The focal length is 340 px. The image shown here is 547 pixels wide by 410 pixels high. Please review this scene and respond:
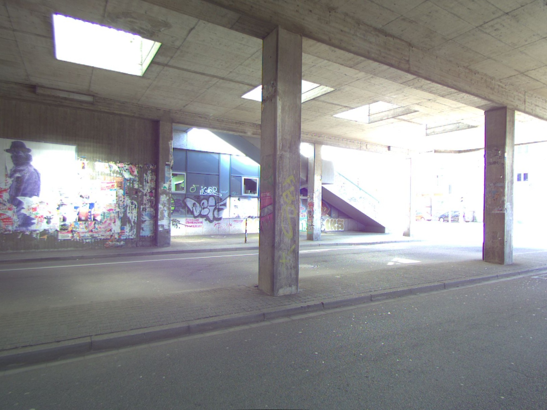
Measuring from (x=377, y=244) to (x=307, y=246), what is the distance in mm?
3365

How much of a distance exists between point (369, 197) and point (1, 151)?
685 inches

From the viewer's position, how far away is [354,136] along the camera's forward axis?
17.0 meters

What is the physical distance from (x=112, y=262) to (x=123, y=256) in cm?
132

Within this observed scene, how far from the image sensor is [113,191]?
38.3 ft

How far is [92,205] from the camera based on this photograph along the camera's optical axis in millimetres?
11280

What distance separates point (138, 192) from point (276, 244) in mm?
8456

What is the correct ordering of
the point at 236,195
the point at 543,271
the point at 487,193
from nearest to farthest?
the point at 543,271
the point at 487,193
the point at 236,195

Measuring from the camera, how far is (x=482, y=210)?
30.3 feet

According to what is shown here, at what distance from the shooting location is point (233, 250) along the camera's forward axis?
38.1 ft

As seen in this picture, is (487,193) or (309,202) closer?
(487,193)

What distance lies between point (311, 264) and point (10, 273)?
6781 mm

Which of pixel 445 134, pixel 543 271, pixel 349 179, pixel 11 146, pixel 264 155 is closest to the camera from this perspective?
pixel 264 155

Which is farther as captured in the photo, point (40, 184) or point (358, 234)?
point (358, 234)

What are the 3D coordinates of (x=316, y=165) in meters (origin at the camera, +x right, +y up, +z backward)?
(2.03, 1.82, -16.03)

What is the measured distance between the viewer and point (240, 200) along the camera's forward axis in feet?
59.0

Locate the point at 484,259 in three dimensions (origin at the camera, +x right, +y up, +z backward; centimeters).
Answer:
(573, -143, -911)

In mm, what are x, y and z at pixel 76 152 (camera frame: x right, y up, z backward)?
(-6431, 1639, -11027)

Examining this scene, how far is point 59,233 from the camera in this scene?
10.9 meters

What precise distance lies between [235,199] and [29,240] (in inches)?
369

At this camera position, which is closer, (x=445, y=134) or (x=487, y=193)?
(x=487, y=193)

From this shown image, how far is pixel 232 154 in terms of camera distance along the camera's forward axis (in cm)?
1781

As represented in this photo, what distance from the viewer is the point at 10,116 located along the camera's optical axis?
10160mm
